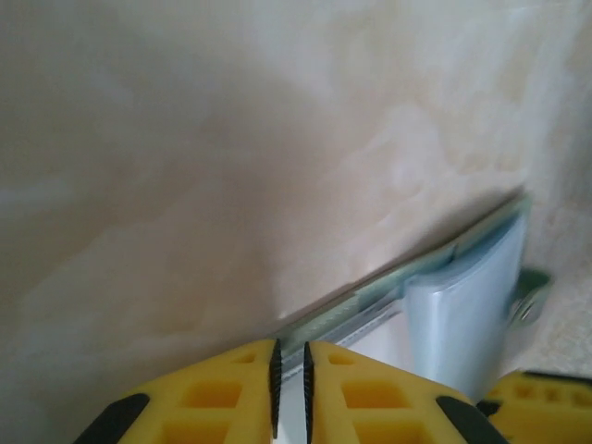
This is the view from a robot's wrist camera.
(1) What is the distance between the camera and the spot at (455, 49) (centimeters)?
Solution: 10.1
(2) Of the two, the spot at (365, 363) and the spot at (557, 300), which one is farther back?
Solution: spot at (557, 300)
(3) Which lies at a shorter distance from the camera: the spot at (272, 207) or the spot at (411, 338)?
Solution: spot at (272, 207)
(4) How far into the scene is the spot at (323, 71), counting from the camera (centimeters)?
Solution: 7.9
